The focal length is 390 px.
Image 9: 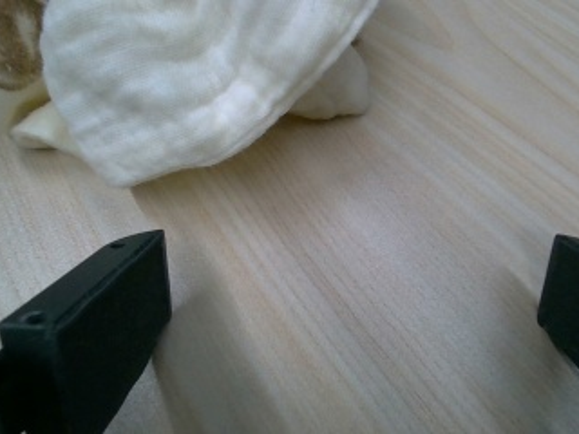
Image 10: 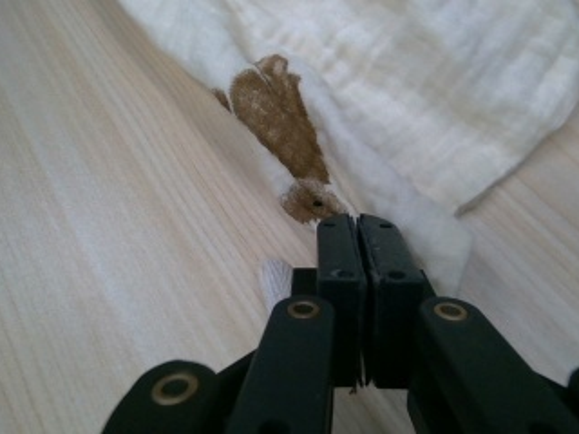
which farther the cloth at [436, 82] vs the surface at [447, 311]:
the cloth at [436, 82]
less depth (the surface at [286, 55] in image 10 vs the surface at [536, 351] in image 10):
the surface at [536, 351] in image 10
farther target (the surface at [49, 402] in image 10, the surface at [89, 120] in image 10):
the surface at [89, 120] in image 10
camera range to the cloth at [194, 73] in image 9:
9 cm
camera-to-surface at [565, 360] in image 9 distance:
9 cm
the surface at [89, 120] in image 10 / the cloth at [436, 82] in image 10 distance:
12 cm
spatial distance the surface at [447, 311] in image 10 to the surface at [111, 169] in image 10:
12 cm
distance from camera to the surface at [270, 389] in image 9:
9 cm
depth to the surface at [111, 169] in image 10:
14 cm
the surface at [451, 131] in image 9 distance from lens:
12 cm
